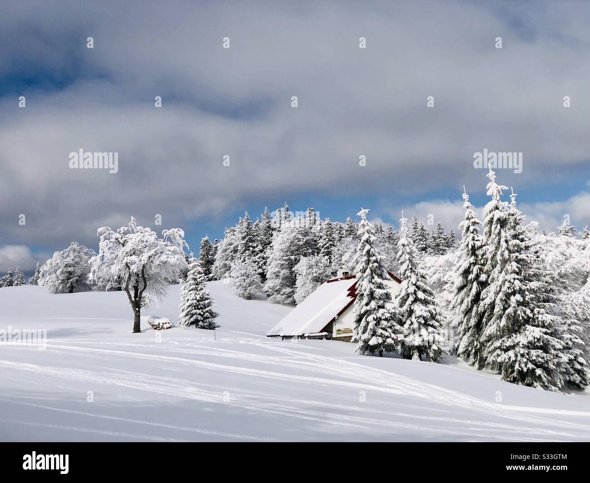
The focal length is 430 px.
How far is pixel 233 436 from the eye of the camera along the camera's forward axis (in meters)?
9.75

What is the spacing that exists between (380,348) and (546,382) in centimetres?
1056

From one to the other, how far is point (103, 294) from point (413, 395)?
183 feet

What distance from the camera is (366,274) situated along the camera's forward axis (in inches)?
1291

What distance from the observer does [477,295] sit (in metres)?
32.3

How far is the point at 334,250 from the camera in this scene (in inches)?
2643

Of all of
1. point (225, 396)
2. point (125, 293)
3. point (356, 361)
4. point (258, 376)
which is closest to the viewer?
point (225, 396)

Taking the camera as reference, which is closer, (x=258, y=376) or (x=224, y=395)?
(x=224, y=395)

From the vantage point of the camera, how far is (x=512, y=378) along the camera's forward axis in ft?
86.4

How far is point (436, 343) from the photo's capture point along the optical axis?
32.5 metres

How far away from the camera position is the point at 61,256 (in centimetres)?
6347

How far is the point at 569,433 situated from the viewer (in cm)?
1496

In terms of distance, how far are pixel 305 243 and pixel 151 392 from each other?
5987cm

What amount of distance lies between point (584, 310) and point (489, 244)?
7807mm

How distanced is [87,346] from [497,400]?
21399 mm

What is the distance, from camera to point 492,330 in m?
27.4

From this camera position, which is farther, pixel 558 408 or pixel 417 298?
pixel 417 298

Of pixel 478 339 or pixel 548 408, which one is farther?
pixel 478 339

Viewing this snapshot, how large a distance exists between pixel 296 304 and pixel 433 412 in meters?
55.4

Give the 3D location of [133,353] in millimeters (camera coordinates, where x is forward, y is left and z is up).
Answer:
(22250, 8370, -5776)

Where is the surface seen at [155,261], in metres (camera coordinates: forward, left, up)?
(34.25, 11.11, -1.55)

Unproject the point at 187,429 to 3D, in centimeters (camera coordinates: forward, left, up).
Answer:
(1002, 250, -438)

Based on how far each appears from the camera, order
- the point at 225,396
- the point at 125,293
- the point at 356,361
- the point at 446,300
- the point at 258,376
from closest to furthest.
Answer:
the point at 225,396, the point at 258,376, the point at 356,361, the point at 446,300, the point at 125,293
